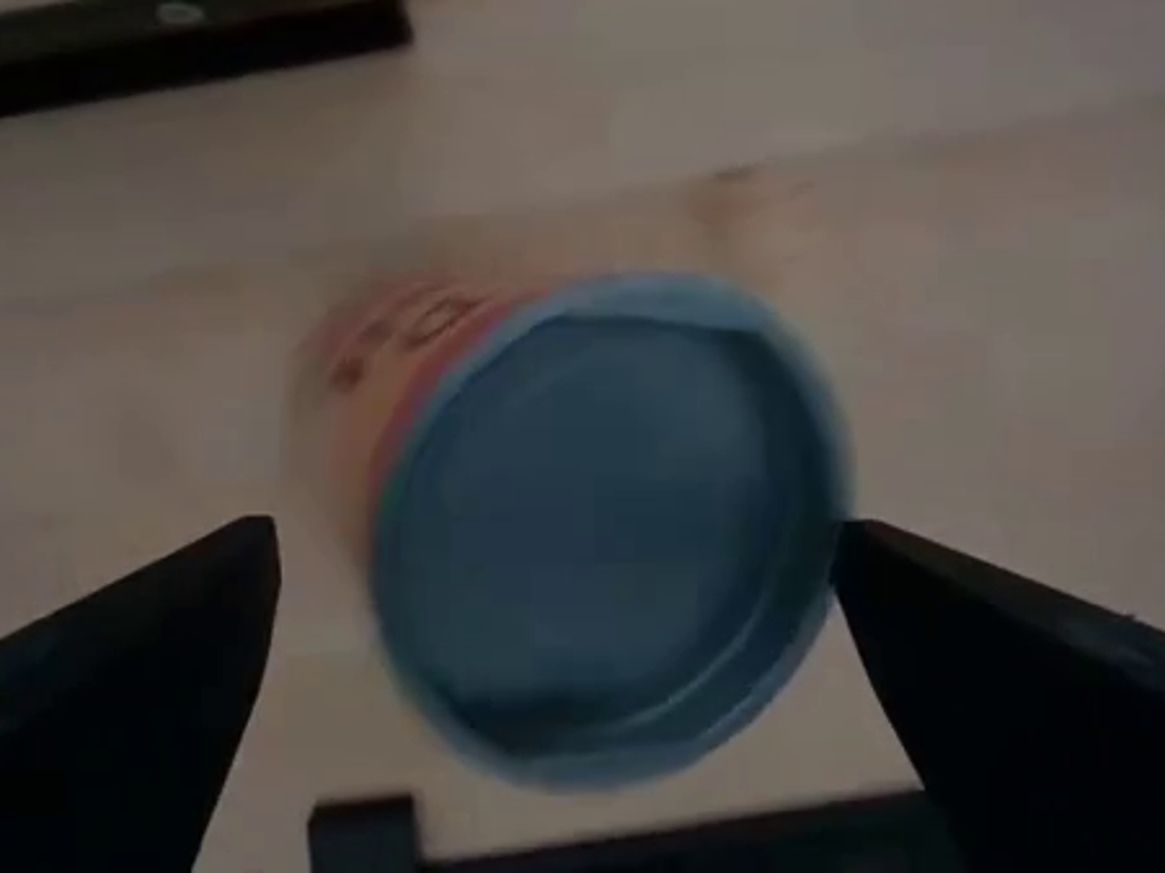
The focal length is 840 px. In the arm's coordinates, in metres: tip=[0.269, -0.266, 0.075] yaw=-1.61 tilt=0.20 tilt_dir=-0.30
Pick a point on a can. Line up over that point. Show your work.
Can: at (608, 525)
Where the gripper would land: (568, 551)
Offset right in the image ≈ 0.005 m
Offset up in the image ≈ 0.003 m
Image right, in the arm's axes = (cos(yaw), sin(yaw)) = (cos(-1.61), sin(-1.61)) = (-0.039, -0.999)
Image up, in the arm's axes = (-sin(yaw), cos(yaw)) = (0.999, -0.039)
Move = offset right × image right + offset up × image up = 0.005 × (-0.039, -0.999) + 0.003 × (0.999, -0.039) = (0.003, -0.005) m
Goal = tip + move = (0.269, -0.266) + (0.003, -0.005) = (0.272, -0.271) m
Distance to move = √(0.003² + (-0.005)²) = 0.006 m
Lined up to begin with (within 0.02 m)? 0.006 < 0.02, so yes
